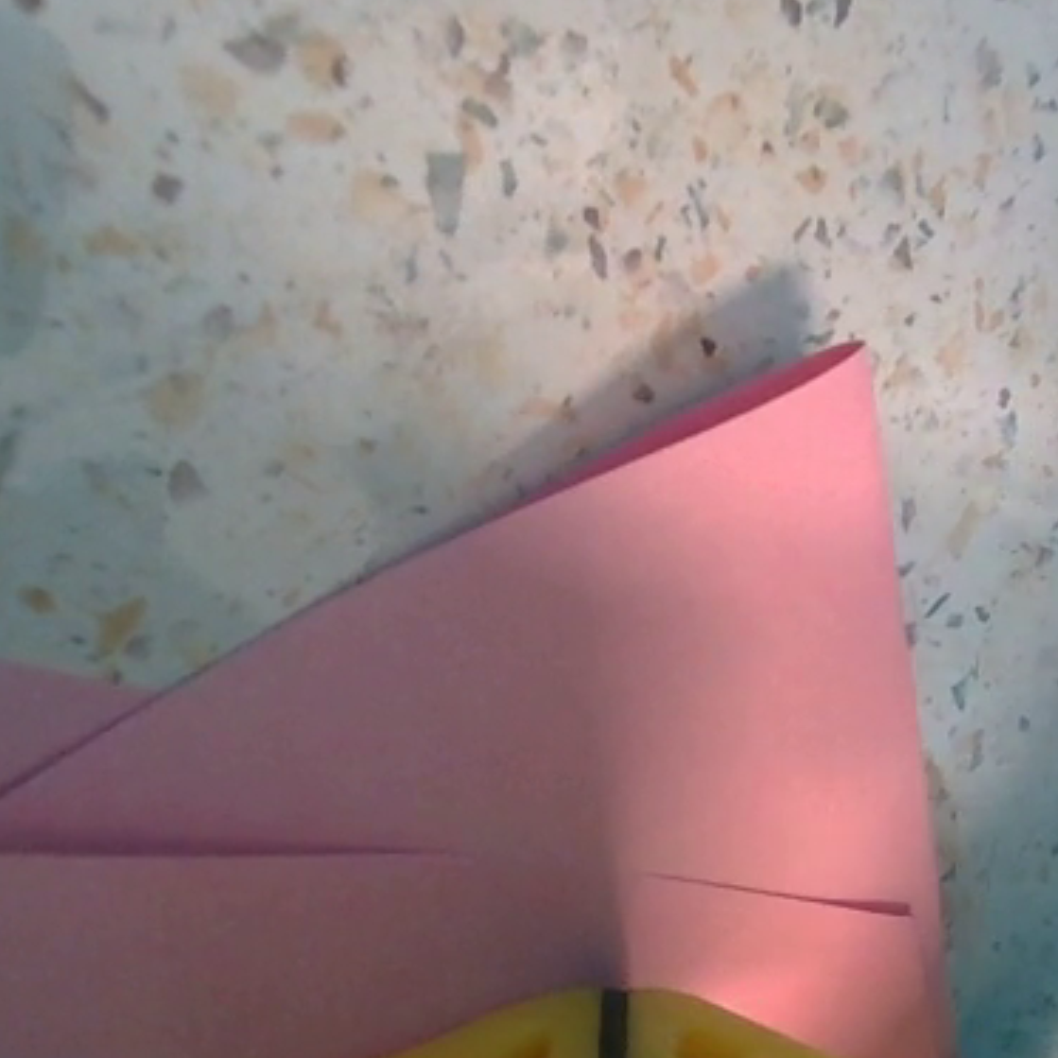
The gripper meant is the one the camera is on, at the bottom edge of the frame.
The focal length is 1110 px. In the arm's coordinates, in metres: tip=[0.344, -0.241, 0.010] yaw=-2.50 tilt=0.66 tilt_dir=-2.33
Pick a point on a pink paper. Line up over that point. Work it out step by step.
Pink paper: pixel (83, 1011)
Spot straight below the gripper: (603, 1035)
Gap right in the image ≈ -0.039 m
Gap up in the image ≈ 0.022 m
Image right, in the arm's axes = (cos(yaw), sin(yaw)) = (cos(-2.50), sin(-2.50)) = (-0.801, -0.598)
Image up, in the arm's axes = (-sin(yaw), cos(yaw)) = (0.598, -0.801)
Move = gap right · image right + gap up · image up = -0.039 · (-0.801, -0.598) + 0.022 · (0.598, -0.801) = (0.044, 0.006) m
Goal = tip + move = (0.344, -0.241) + (0.044, 0.006) = (0.388, -0.235) m
Distance to move = √(0.044² + 0.006²) = 0.044 m
Lined up already (within 0.02 m)? 0.044 ≥ 0.02, so no
